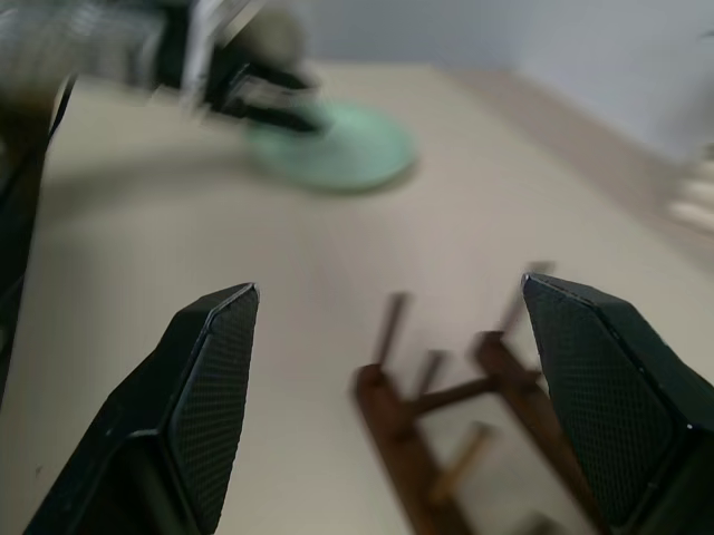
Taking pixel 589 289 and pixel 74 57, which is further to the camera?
pixel 74 57

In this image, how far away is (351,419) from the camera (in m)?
0.282

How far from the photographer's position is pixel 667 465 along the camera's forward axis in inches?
2.34

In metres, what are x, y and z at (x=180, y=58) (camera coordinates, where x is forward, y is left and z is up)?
(0.323, 0.127, 0.155)

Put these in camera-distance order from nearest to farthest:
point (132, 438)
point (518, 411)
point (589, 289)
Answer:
point (132, 438) → point (589, 289) → point (518, 411)

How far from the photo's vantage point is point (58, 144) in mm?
469

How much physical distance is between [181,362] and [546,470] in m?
0.271

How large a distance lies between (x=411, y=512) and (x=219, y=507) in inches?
7.48

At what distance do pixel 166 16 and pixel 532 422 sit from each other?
0.375m

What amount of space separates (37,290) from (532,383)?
36.9cm

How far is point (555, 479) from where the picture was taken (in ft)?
0.863

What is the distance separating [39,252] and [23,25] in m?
0.169

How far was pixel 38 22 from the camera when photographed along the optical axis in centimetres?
29.8

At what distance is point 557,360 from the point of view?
0.284 ft

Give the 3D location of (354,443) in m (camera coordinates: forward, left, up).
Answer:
(0.270, -0.002, -0.108)

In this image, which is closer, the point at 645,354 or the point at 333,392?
the point at 645,354

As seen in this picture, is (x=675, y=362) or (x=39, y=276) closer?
(x=675, y=362)

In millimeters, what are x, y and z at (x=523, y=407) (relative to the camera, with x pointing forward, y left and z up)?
(286, -112, -92)

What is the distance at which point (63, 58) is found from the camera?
31.2 cm

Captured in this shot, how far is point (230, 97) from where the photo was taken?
35.8 cm

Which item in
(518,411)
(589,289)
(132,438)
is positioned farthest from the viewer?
(518,411)

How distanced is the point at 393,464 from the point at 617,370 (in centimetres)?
20.4

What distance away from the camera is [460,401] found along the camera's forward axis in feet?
0.966
